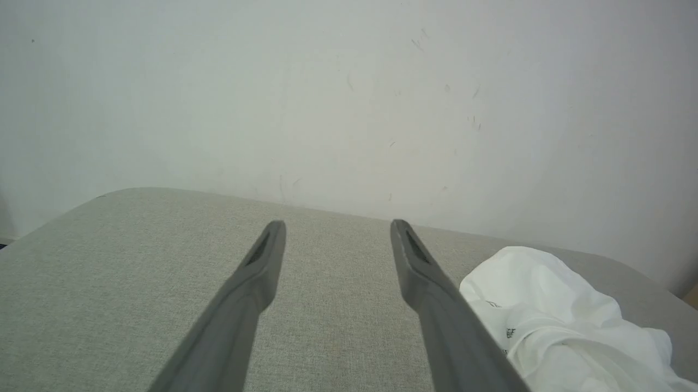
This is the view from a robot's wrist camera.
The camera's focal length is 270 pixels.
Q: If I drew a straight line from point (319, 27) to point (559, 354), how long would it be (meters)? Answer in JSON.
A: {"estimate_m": 0.57}
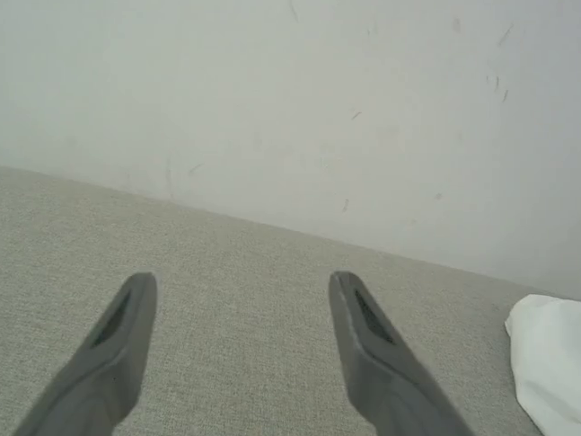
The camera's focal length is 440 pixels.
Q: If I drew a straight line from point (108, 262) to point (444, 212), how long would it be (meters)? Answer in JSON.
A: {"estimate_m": 0.50}
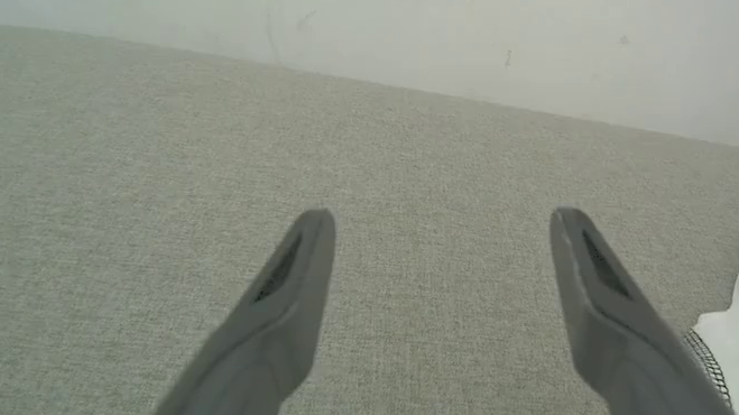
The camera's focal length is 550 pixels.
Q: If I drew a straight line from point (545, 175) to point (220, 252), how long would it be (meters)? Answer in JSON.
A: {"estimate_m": 0.20}
